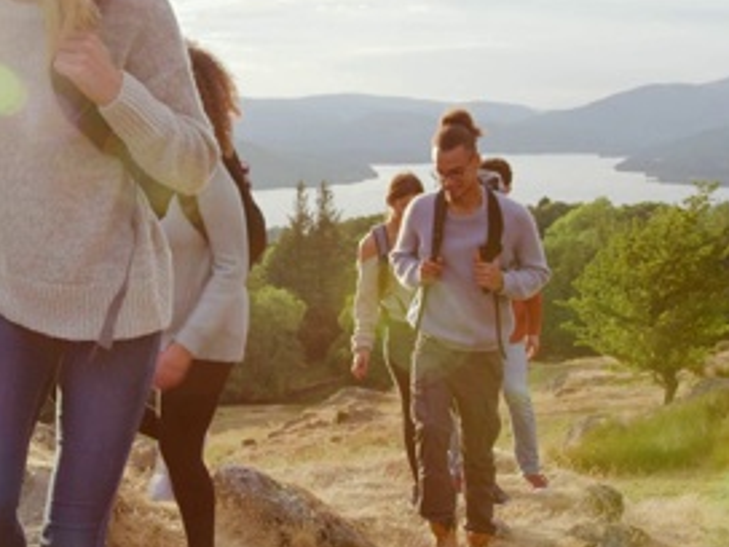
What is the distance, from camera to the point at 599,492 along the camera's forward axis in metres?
10.9

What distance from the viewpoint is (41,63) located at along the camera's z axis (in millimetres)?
2849

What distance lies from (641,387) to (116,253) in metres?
33.5

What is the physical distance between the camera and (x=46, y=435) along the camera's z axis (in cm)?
1181

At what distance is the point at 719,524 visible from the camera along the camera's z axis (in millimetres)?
13101

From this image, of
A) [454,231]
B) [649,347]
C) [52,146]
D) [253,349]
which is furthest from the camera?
[253,349]

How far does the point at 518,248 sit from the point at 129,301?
487 cm

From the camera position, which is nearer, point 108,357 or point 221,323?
point 108,357

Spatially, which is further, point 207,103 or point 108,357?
point 207,103

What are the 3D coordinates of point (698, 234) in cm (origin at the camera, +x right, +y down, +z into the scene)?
(805, -97, 2738)

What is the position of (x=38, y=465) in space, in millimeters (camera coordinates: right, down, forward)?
(-2339, 1378, 7651)

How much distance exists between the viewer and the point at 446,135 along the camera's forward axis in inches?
289

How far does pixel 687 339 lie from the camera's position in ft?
90.1

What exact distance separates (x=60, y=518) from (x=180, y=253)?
2480 mm

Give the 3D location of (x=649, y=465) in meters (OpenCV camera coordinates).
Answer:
(4.57, 3.08, 18.27)

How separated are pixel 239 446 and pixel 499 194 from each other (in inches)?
780

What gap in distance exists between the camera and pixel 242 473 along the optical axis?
316 inches

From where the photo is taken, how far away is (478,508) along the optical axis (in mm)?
7752

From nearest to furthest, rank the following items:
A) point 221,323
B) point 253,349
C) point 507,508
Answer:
1. point 221,323
2. point 507,508
3. point 253,349

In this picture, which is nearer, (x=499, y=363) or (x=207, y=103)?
(x=207, y=103)

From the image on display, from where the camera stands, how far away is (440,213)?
747 centimetres

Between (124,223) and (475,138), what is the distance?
4761mm

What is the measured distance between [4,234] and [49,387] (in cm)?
48
